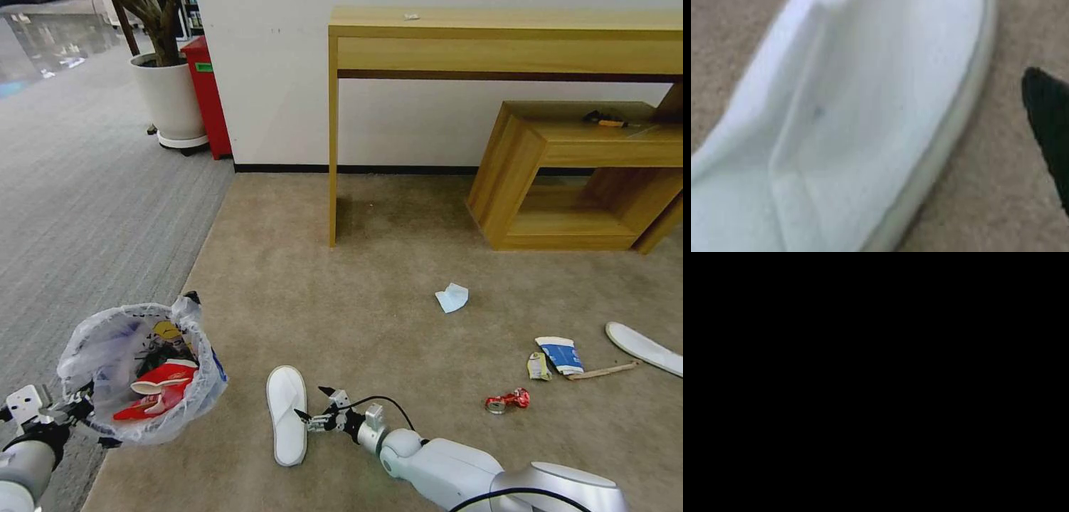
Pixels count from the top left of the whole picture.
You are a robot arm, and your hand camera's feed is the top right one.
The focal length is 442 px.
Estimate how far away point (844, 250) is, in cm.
14.8
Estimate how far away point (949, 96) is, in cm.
16.6
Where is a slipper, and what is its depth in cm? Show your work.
Location: (889, 62)
Endpoints: (710, 133), (893, 247)
Apparent size = sqrt((893 - 710)^2 + (247 - 133)^2) = 216 px
Real size: about 8.5 cm
Distance = focal length * real size / apparent size = 442 * 8.5 / 216 = 17.4 cm
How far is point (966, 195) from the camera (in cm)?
16.3
